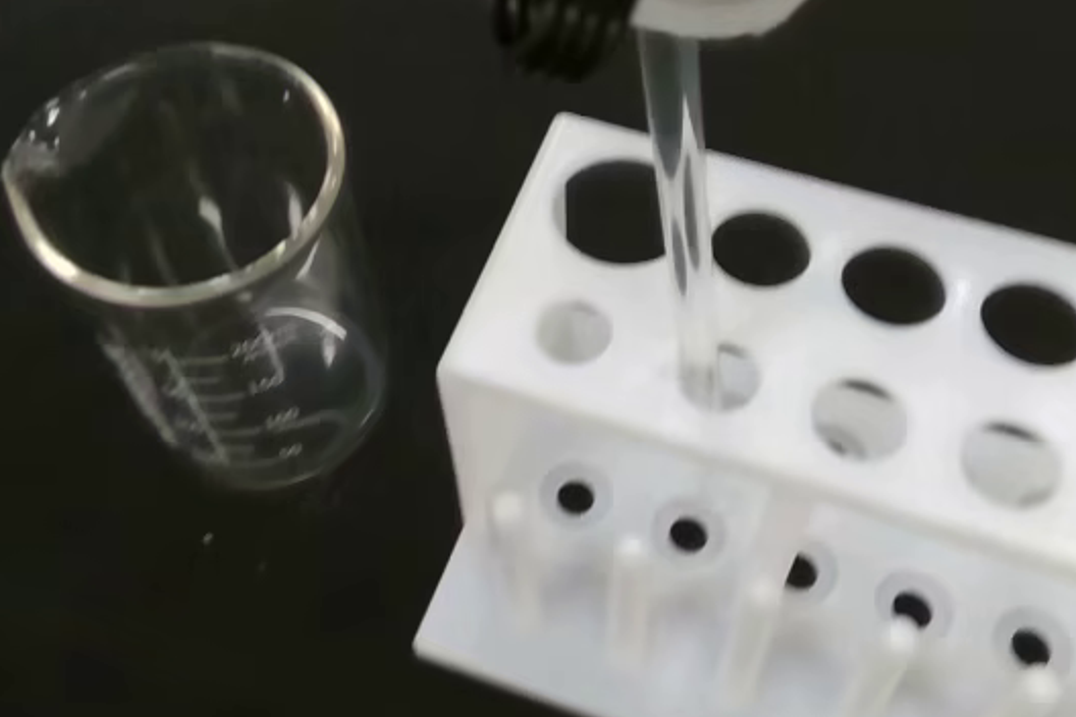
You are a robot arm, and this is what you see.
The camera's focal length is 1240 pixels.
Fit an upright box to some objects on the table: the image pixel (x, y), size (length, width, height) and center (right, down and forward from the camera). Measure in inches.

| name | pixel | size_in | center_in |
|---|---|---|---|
| clear glass beaker | [194, 200] | [2.7, 2.6, 3.8] | [-2.9, -0.7, 12.1] |

